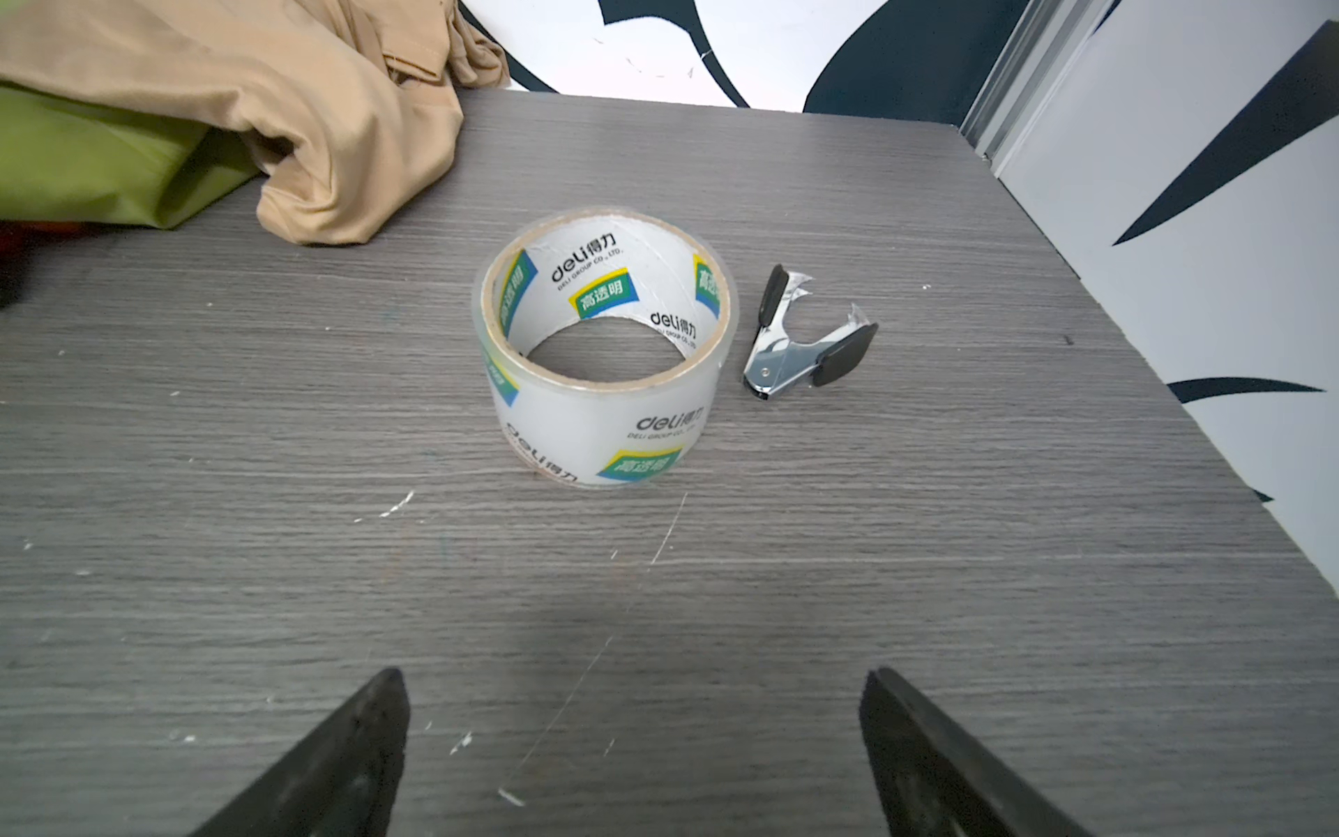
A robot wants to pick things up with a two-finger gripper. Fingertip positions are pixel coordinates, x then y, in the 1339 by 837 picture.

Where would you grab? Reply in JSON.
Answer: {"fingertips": [[460, 352], [546, 355]]}

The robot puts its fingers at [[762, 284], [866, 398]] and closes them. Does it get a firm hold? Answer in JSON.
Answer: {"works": true}

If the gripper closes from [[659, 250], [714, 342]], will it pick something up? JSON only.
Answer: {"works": false, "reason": "misses"}

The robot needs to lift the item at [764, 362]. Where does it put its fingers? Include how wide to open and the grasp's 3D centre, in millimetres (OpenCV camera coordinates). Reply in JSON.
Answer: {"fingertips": [[748, 296], [828, 401]], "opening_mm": 64, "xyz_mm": [63, -32, 207]}

